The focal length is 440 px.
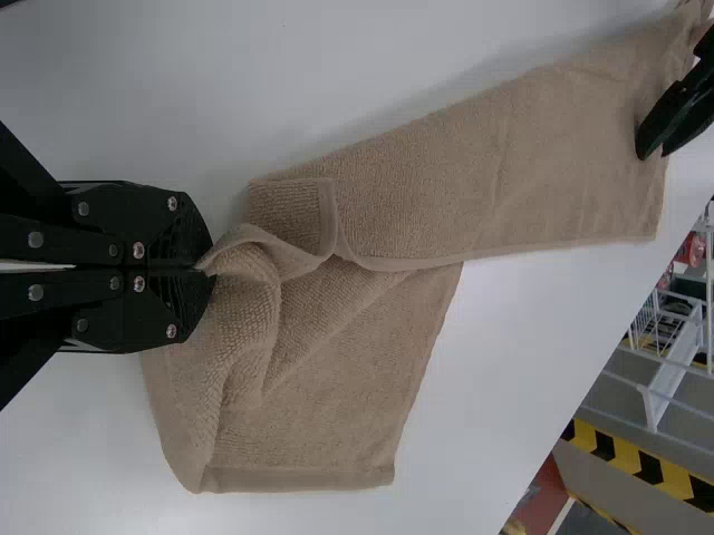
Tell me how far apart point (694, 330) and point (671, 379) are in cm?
27.2

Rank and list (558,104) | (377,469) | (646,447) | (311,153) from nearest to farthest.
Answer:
(311,153)
(377,469)
(558,104)
(646,447)

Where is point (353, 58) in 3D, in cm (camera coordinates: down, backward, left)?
(-14.1, -29.7, 0.6)

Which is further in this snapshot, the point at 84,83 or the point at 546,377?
the point at 546,377

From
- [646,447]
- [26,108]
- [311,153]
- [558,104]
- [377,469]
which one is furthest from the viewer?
[646,447]

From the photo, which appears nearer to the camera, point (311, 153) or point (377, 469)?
point (311, 153)

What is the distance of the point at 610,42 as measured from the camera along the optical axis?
48.4cm

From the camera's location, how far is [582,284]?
520mm

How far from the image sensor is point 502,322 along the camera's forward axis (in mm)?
429

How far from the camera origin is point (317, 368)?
304mm

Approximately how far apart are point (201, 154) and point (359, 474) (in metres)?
0.27

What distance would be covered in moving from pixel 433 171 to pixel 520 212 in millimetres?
127

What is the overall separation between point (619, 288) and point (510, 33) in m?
0.38

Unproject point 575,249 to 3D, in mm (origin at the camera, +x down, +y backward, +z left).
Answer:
(-18, -495, -241)

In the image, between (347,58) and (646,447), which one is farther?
(646,447)

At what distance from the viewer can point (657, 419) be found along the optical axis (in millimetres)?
1876

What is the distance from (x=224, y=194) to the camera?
0.856ft

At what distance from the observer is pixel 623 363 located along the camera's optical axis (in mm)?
2189

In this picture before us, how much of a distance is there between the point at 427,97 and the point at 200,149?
0.18 metres

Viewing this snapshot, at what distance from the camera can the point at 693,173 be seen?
0.68 meters

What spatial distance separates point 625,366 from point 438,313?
7.362ft

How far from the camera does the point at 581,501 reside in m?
2.54

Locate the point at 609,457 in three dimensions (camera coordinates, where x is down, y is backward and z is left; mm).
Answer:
(887, -1997, -1135)
